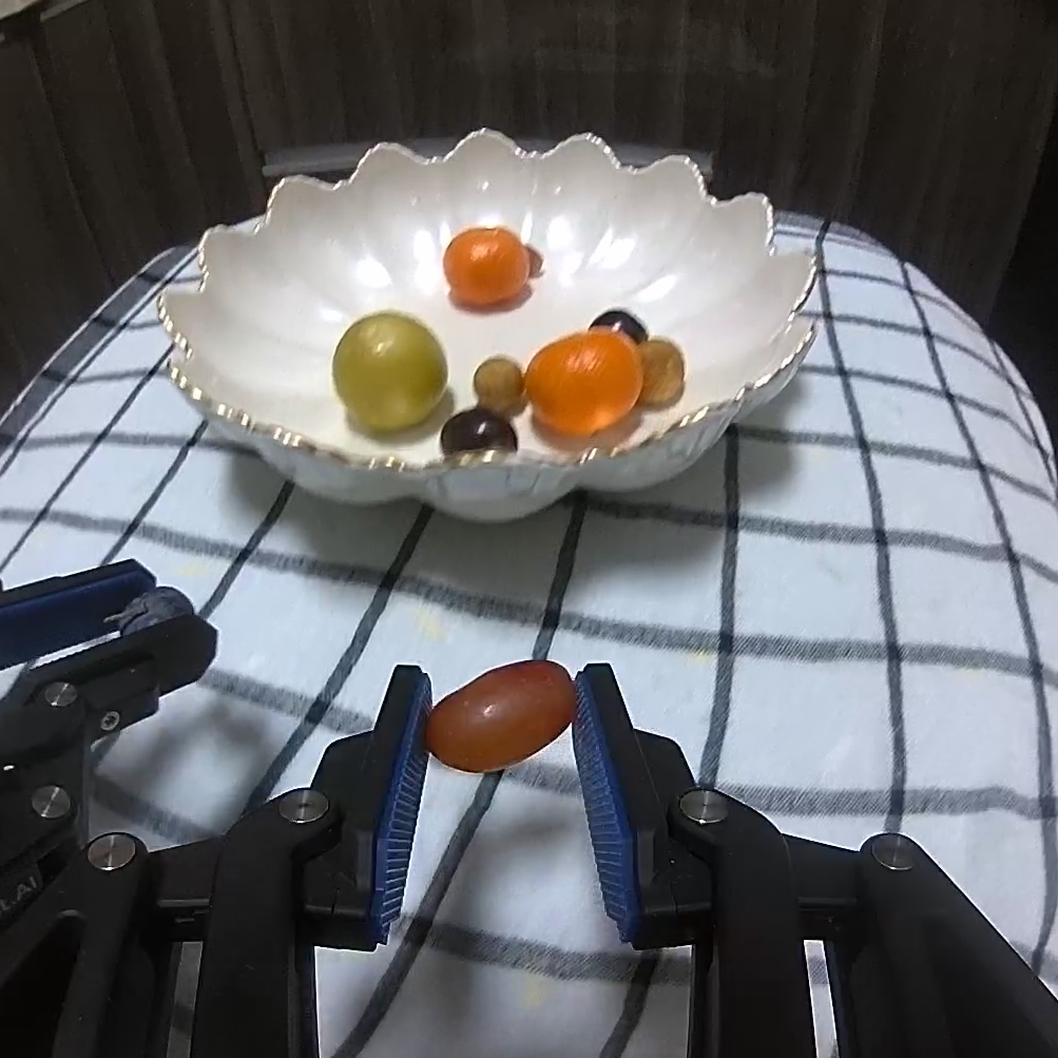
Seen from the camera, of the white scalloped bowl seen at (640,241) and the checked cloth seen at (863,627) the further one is the white scalloped bowl.
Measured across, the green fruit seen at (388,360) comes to 4.5 cm.
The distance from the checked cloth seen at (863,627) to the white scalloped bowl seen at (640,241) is 23.8 cm.
